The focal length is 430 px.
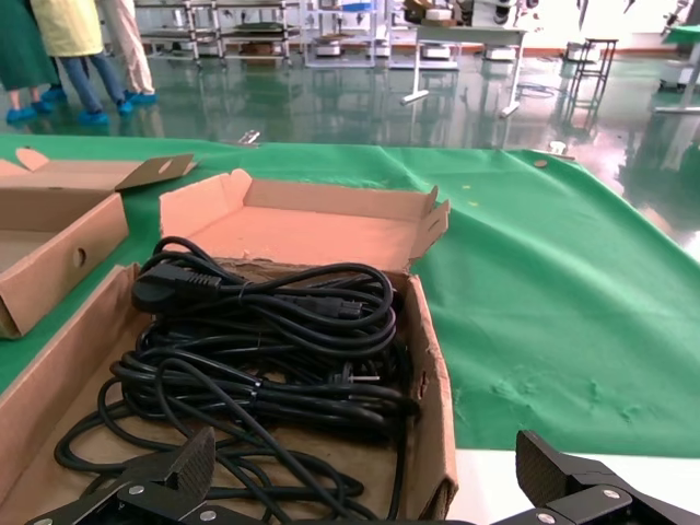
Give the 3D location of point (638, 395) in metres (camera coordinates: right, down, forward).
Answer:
(0.199, 0.091, 0.294)

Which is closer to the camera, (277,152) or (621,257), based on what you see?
(621,257)

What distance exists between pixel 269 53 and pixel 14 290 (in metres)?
5.46

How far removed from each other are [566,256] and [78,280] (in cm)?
48.4

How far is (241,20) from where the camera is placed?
5.01 metres

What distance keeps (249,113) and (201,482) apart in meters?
3.80

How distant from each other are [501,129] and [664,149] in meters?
1.09

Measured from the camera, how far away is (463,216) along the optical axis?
1.694ft

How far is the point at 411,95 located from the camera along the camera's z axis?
3876 mm

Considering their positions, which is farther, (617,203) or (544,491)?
(617,203)

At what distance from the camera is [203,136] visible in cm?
313.4

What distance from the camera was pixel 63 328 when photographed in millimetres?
278

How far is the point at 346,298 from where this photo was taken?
310 mm

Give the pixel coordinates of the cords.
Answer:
(272, 328)

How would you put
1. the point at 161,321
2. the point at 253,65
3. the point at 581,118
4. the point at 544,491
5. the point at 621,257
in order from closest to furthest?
the point at 544,491 → the point at 161,321 → the point at 621,257 → the point at 581,118 → the point at 253,65

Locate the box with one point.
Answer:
[433,384]

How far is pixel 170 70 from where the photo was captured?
4.96 meters

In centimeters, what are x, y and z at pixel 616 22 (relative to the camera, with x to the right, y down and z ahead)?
(266.5, -244.6, 427.3)

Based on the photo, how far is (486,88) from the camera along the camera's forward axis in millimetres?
4196
